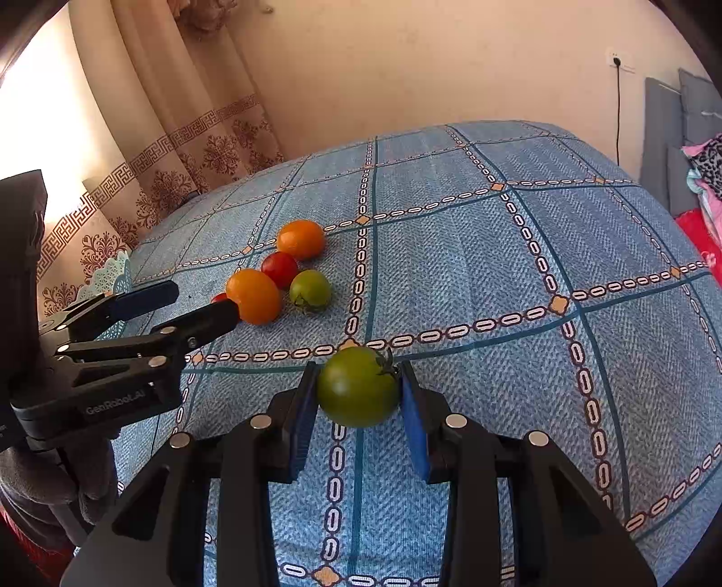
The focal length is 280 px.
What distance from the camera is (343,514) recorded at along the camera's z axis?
0.328ft

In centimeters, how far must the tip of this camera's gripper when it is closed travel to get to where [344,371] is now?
2.9

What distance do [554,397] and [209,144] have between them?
897 mm

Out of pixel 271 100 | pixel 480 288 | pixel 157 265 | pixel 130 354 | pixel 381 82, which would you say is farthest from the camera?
pixel 271 100

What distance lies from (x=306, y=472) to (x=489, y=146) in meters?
0.363

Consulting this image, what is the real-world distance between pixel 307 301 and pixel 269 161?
1056 millimetres

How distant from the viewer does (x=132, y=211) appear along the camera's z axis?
1.460ft

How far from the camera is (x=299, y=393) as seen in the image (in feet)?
0.298

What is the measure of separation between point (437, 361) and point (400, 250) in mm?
95

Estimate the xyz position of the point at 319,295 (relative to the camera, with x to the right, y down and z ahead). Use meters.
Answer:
(-0.024, -0.002, 0.174)

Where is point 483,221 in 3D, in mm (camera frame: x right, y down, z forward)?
(96, -58, 193)

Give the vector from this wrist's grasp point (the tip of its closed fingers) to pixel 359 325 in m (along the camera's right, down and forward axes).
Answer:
(0.000, -0.019, 0.040)

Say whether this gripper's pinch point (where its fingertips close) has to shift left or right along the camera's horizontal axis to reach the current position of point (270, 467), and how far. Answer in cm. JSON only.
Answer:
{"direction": "left", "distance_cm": 2.4}

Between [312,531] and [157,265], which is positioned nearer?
[312,531]

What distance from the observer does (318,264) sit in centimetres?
22.2

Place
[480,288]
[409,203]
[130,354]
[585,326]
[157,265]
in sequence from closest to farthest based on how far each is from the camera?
[130,354] < [585,326] < [480,288] < [409,203] < [157,265]

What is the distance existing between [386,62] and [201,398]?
3.514 ft

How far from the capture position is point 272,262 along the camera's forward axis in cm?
20.4

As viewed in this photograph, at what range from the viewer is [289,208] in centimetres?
30.0

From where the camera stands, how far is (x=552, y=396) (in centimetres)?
10.3

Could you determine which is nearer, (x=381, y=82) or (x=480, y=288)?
(x=480, y=288)

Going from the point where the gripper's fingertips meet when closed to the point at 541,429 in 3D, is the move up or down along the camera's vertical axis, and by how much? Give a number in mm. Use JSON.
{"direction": "down", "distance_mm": 23}

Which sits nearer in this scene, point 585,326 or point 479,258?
point 585,326

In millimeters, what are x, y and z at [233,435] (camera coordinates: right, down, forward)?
(-35, 39, 66)

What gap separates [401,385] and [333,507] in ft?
0.230

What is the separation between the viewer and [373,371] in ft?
0.334

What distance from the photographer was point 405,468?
10.8 centimetres
